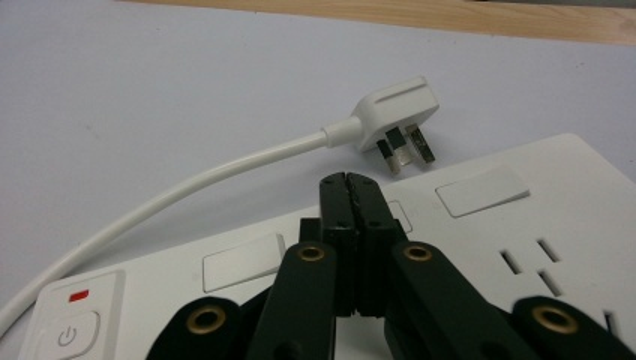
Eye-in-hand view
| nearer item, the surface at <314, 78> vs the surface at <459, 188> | the surface at <459, 188> |
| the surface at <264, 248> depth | 11.3 cm |
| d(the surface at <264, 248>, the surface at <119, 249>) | 8.6 cm |
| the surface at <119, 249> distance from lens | 15.3 cm |
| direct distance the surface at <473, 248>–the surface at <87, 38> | 38.6 cm |
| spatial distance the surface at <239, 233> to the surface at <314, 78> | 13.4 cm |
